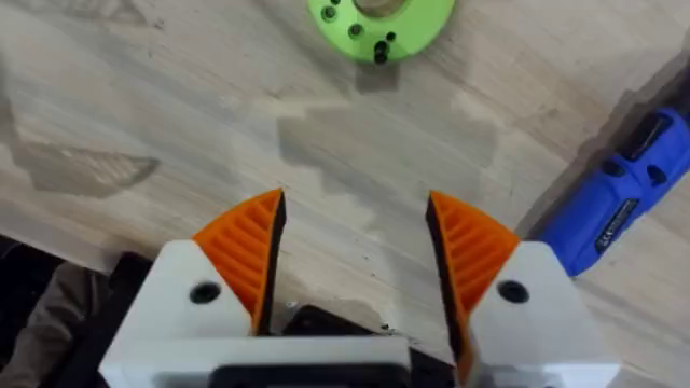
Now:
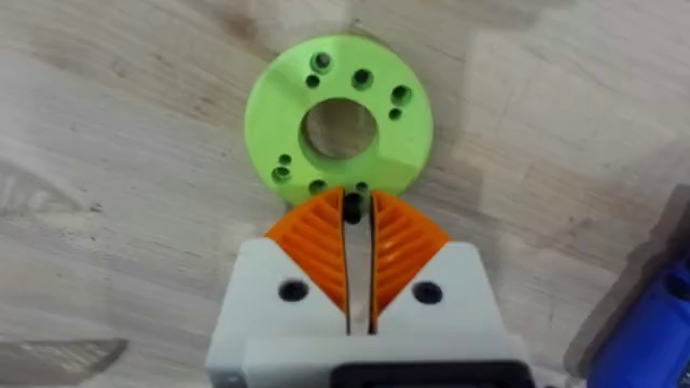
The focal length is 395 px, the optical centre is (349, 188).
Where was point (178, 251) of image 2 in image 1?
[221, 80]
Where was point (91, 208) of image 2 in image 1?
[154, 24]
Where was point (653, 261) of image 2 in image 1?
[597, 155]
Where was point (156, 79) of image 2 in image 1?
out of view
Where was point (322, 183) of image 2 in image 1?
[360, 29]
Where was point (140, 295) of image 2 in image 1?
[179, 118]
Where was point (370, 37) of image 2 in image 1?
out of view
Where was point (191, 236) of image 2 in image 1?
[235, 67]
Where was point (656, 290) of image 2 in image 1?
[594, 173]
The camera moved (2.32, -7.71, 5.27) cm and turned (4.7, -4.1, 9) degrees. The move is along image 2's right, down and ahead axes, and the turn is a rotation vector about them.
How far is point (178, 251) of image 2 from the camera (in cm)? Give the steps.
Same point in image 1: (221, 80)
Lens distortion: small
Corrected for the turn = (221, 80) rotated by (-4.7, 4.1, -9) degrees = (241, 134)
Parallax in y = 134 - 251 = -117 px
Pixels from centre = 134 - 188 = -54 px
Depth = (focal length * move down - pixels from centre * move ahead) / parallax = (395 * (-7.71) - (-54) * 5.27) / (-117) = (-3045.45 - (-284.58)) / (-117) = -2760.87 / (-117) = 23.6 cm
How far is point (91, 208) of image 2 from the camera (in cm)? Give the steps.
Same point in image 1: (154, 24)
Lens distortion: small
Corrected for the turn = (154, 24) rotated by (-4.7, 4.1, -9) degrees = (173, 93)
Parallax in y = 93 - 208 = -115 px
Pixels from centre = 93 - 188 = -95 px
Depth = (focal length * move down - pixels from centre * move ahead) / parallax = (395 * (-7.71) - (-95) * 5.27) / (-115) = (-3045.45 - (-500.65)) / (-115) = -2544.8 / (-115) = 22.1 cm
